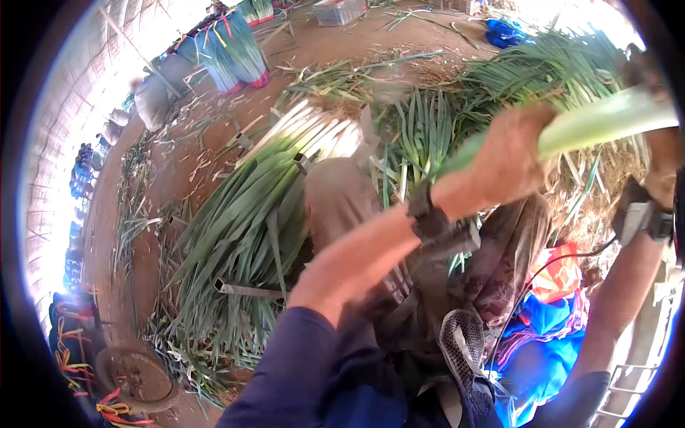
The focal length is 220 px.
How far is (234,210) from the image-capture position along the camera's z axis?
1.565 ft

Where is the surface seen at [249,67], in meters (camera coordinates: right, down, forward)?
(-0.814, -1.132, 1.210)

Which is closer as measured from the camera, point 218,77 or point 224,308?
point 224,308

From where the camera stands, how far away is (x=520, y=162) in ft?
0.50

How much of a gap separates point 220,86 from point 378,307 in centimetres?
209.5

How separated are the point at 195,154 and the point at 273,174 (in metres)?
1.32

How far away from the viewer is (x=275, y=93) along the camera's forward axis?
1.31 m

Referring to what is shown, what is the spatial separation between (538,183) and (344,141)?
659 mm

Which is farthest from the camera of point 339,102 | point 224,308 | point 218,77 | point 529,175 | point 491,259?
point 218,77

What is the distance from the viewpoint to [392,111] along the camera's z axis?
106.9 centimetres

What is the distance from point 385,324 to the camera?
39.4 centimetres

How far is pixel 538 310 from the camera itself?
52.3 centimetres

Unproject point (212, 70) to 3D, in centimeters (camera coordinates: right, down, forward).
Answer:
(-121.9, -123.8, 121.5)

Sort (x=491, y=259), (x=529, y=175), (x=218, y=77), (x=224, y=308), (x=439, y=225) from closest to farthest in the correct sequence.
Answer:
(x=529, y=175) → (x=439, y=225) → (x=491, y=259) → (x=224, y=308) → (x=218, y=77)

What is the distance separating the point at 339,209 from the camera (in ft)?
1.32

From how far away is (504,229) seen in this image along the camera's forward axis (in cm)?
38.7

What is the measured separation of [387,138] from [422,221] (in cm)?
90.2

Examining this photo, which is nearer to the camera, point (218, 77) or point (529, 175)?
point (529, 175)

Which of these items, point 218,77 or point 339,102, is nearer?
point 339,102

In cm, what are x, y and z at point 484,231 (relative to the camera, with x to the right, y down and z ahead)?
(29.6, 3.3, 45.2)

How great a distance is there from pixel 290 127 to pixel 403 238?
65.7 centimetres

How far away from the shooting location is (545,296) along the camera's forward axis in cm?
57.9

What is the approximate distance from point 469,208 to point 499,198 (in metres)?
0.03
